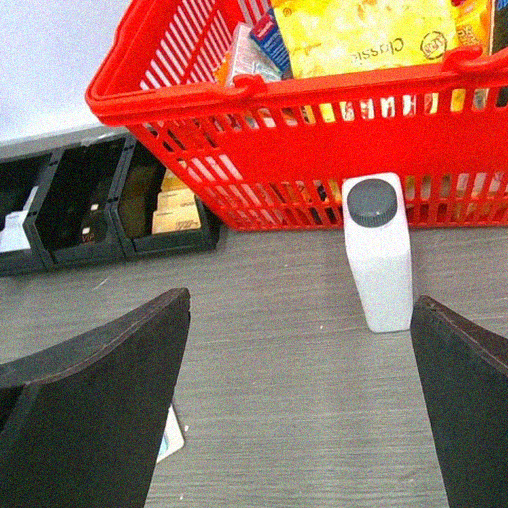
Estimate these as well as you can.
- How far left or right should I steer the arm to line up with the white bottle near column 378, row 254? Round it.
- 5 cm to the right
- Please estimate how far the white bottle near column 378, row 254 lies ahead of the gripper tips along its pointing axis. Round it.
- 11 cm
